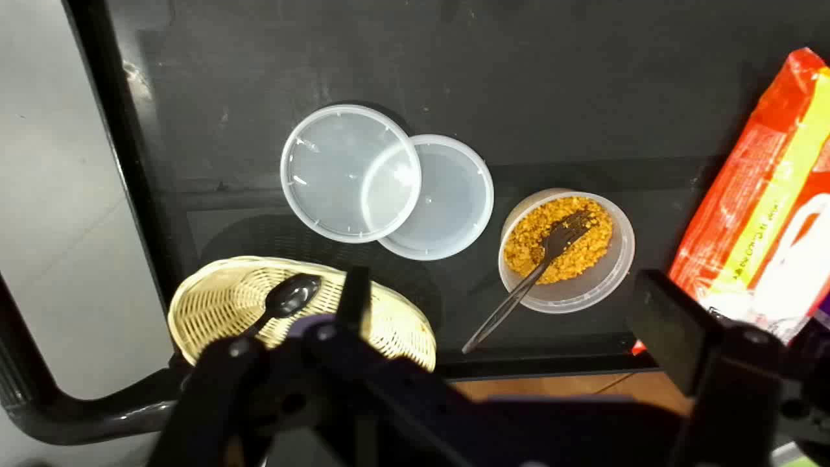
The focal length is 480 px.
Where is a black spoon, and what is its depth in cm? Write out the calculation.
Position in the image: (292, 294)
Opposite edges: (270, 290), (289, 316)
Size in pixels = √((289 − 270)² + (316 − 290)²) = 32 px
Real size ≈ 3.0 cm
Distance from the camera = focal length × real size / size in pixels = 480 × 3.0 / 32 = 45.0 cm
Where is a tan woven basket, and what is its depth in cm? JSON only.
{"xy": [217, 305], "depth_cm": 44.9}
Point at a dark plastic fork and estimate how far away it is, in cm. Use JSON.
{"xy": [572, 227], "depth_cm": 43.6}
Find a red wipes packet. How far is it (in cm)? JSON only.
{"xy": [750, 268], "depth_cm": 41.4}
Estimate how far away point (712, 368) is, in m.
0.10
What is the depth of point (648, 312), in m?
0.15
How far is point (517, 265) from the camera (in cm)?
44.7
